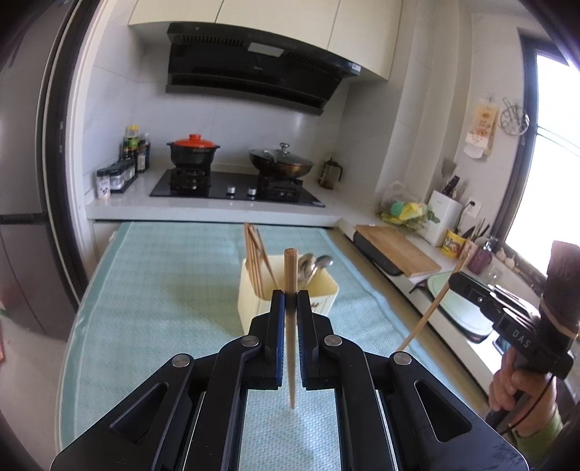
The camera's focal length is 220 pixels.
is the cutting board at 397,250 closer than 95 cm to the camera Answer: yes
How much distance separates the camera from the light blue mat at 163,275 (centimeters)? Answer: 48.2
Is it more than 6 cm from the camera to the wooden chopstick at 290,319? Answer: yes
Estimate depth: the cream utensil holder at 254,308. I need it in centimeters. Answer: 34.7
quick q: the red-lidded pot at 194,152 farther from cam than the stove at 236,188? Answer: no
If you measured straight from the red-lidded pot at 194,152 to the stove at 236,188 with a ruler, what would you get (centimeters)? Answer: 24.7
distance from camera to the spot at 412,137 (centimeters)? Answer: 93.8
